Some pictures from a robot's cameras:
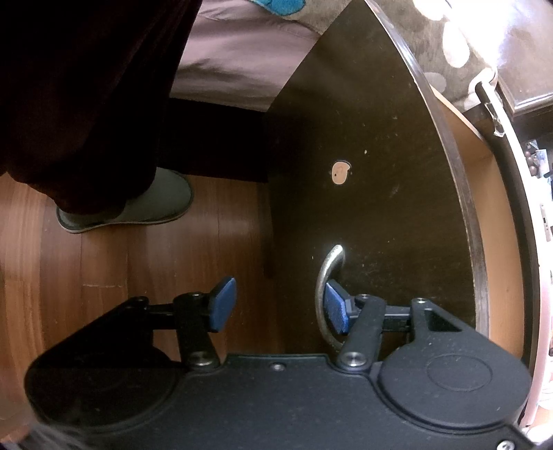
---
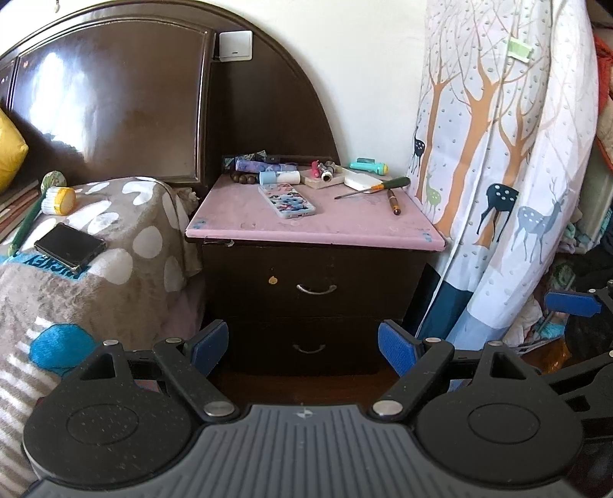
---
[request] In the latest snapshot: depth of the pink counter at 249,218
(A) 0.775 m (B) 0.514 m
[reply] B
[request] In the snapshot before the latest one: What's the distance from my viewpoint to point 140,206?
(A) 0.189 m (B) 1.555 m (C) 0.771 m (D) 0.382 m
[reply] D
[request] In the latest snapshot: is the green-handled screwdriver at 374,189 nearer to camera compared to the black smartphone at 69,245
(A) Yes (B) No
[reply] B
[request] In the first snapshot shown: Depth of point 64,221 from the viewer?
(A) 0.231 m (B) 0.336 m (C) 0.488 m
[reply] B
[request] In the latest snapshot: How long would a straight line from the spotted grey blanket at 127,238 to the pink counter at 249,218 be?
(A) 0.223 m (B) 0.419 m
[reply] A
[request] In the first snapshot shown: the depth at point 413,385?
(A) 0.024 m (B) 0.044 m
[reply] B
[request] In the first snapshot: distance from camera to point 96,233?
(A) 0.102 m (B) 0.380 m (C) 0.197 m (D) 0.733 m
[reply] B
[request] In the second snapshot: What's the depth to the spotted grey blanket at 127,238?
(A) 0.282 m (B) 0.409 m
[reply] B
